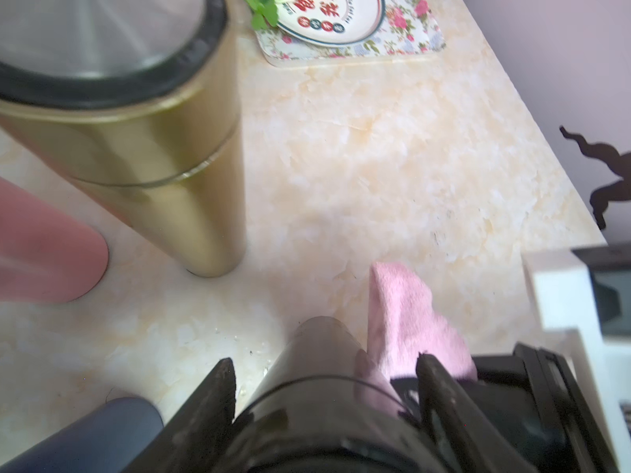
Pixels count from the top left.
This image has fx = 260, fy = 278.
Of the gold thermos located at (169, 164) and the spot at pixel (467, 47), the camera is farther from the spot at pixel (467, 47).
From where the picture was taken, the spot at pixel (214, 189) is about 3.9 in away.
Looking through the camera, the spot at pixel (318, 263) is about 11.2 in away.
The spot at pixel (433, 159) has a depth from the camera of 14.3 in.
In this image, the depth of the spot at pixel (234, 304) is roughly 10.0 in.
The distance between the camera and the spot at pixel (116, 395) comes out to 8.5 in.
